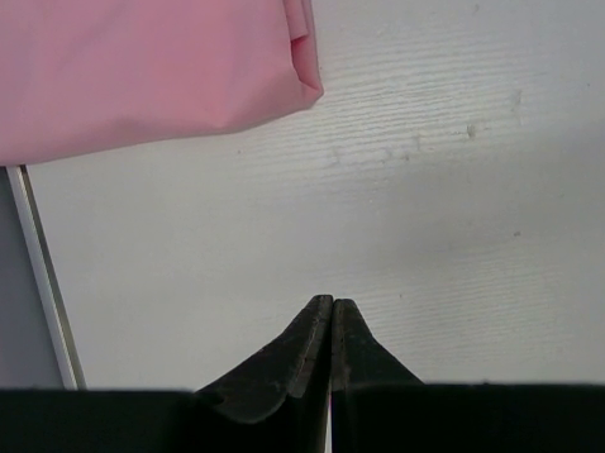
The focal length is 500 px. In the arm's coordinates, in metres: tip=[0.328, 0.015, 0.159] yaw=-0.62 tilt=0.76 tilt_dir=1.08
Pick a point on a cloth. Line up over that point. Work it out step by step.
Cloth: pixel (94, 46)
Where the gripper would land: (371, 246)
Error right in the picture ~ -0.151 m
Error up in the picture ~ 0.111 m
Picture right, in the arm's axes = (cos(yaw), sin(yaw)) = (cos(-0.62), sin(-0.62)) = (0.814, -0.581)
Picture up, in the arm's axes = (-sin(yaw), cos(yaw)) = (0.581, 0.814)
Move = error right * picture right + error up * picture up = -0.151 * (0.814, -0.581) + 0.111 * (0.581, 0.814) = (-0.058, 0.178) m
Target = tip + move = (0.328, 0.015) + (-0.058, 0.178) = (0.270, 0.193) m
Distance to move = sqrt((-0.058)**2 + 0.178**2) = 0.187 m
Lined up to begin with (within 0.02 m)? 0.187 >= 0.02, so no
